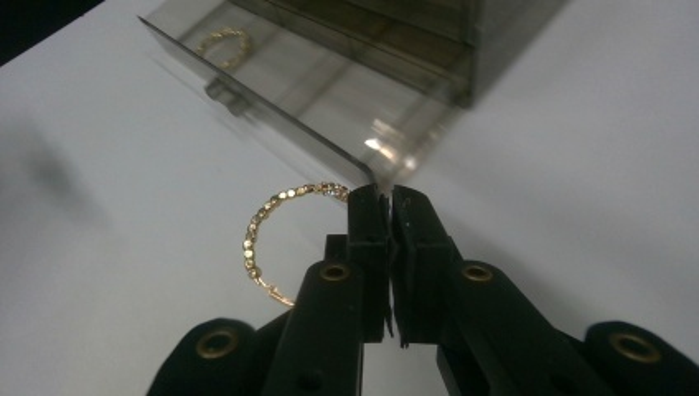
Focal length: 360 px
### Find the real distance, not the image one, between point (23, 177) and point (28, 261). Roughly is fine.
0.07 m.

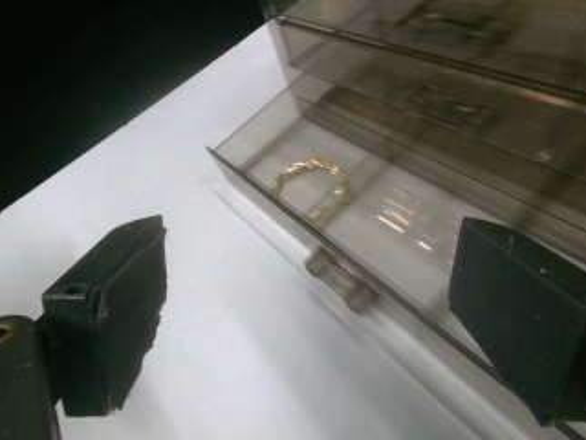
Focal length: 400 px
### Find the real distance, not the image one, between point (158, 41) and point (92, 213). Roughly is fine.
0.18 m.

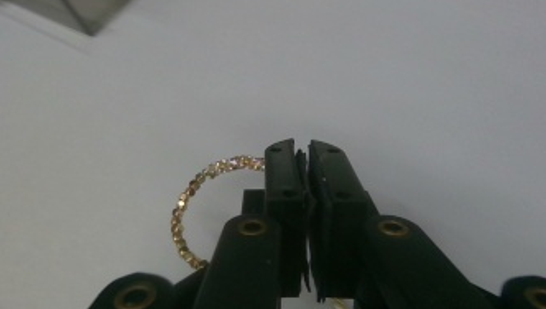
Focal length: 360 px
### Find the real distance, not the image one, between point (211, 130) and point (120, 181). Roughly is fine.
0.05 m.

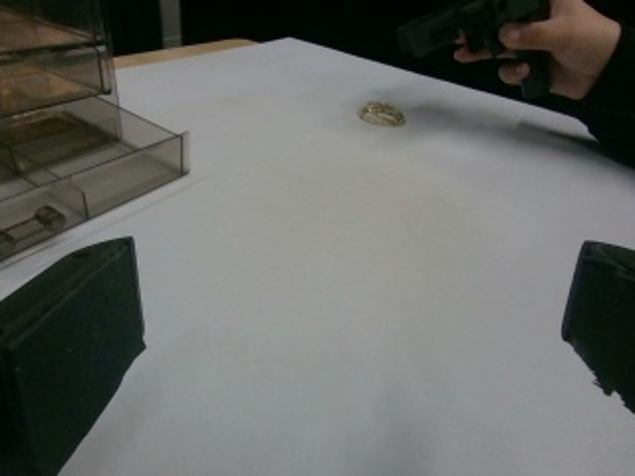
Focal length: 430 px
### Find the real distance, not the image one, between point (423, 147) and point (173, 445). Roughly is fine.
0.32 m.

